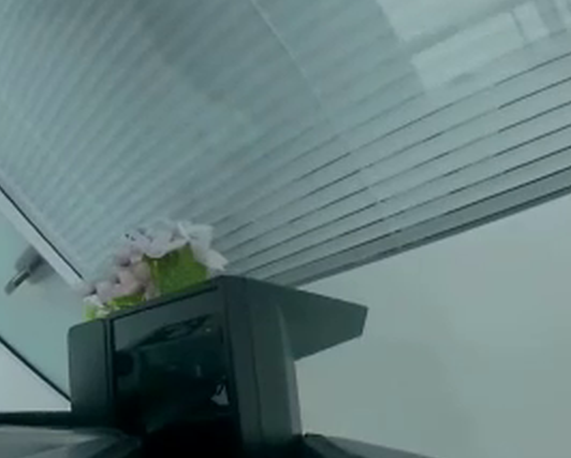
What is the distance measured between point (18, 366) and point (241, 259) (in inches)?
51.95

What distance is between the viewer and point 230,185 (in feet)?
1.40

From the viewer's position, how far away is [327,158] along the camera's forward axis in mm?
384

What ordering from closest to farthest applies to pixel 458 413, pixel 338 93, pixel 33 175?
pixel 458 413
pixel 338 93
pixel 33 175

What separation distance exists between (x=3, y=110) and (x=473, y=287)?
705 millimetres

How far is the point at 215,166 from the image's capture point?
1.361ft

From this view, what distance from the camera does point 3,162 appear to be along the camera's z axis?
462mm

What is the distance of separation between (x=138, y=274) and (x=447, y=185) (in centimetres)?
37.0

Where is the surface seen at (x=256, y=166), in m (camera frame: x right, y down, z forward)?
(-0.035, -0.078, 0.407)

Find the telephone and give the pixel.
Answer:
[211,437]

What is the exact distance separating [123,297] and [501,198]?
45.4 centimetres

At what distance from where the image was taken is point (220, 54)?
0.34m

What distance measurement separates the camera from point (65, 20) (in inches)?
12.85

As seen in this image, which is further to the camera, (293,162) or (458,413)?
(293,162)

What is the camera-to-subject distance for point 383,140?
0.36 m

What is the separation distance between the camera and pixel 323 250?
453 millimetres

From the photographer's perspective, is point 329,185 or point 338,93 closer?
point 338,93

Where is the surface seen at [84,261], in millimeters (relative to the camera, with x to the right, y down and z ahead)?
(-397, 57, 563)
